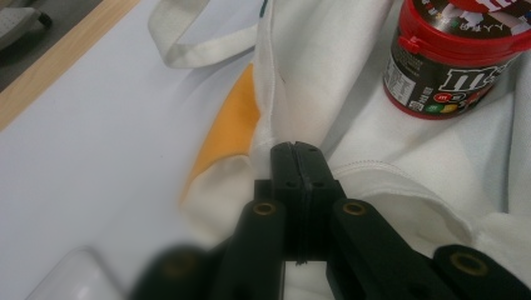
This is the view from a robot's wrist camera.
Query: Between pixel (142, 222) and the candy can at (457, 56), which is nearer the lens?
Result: candy can at (457, 56)
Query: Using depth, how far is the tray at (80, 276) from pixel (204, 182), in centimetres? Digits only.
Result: 15.9
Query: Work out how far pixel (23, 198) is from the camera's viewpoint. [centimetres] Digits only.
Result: 23.8
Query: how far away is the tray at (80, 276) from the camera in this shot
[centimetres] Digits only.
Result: 19.6
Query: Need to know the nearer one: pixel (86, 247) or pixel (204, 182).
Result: pixel (204, 182)
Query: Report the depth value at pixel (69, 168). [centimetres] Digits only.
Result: 23.9
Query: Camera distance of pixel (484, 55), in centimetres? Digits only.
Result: 12.8
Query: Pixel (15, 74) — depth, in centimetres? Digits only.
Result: 133.1
